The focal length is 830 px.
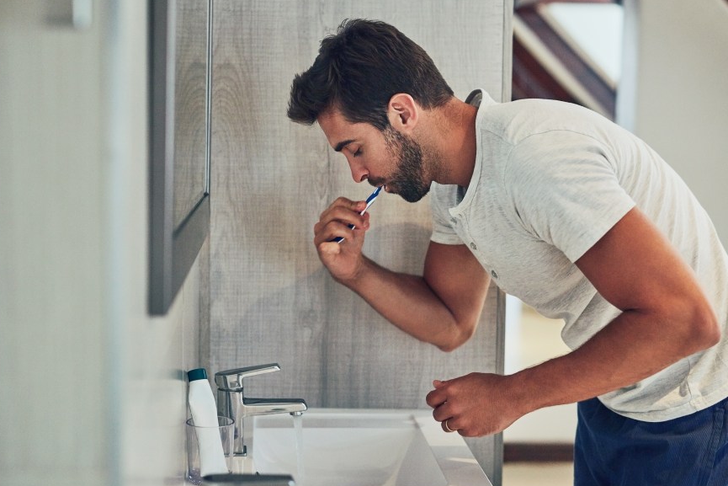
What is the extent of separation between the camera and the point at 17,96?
1.66 feet

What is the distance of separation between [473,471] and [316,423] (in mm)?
366

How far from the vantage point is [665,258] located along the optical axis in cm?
107

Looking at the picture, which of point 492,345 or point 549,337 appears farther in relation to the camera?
point 549,337

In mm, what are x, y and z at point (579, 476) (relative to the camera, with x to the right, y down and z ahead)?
(408, 441, 1586)

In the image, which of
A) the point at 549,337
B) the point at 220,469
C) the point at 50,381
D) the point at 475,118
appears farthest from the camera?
the point at 549,337

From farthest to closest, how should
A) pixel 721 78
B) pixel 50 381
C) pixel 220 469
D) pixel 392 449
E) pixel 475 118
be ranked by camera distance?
pixel 721 78 → pixel 392 449 → pixel 475 118 → pixel 220 469 → pixel 50 381

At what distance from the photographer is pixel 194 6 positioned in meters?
1.04

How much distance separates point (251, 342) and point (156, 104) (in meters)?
0.98

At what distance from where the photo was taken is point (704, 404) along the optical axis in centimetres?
133

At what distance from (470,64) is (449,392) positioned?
2.17 feet

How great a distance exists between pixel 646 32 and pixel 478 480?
9.19 feet

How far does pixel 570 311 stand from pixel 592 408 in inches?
9.3

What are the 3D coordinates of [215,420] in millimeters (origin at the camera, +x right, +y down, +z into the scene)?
(-190, 227, 1062)

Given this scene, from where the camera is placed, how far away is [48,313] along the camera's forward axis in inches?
20.4

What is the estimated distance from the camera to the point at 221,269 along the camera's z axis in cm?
161

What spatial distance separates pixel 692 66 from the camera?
3.56 metres

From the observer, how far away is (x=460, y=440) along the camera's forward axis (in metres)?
1.49

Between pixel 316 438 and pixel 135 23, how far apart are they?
3.56 ft

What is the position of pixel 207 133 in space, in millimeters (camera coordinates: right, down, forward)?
(-253, -177, 1343)

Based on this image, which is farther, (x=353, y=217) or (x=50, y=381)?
(x=353, y=217)

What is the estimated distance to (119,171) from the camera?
21.2 inches

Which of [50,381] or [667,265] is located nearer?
[50,381]
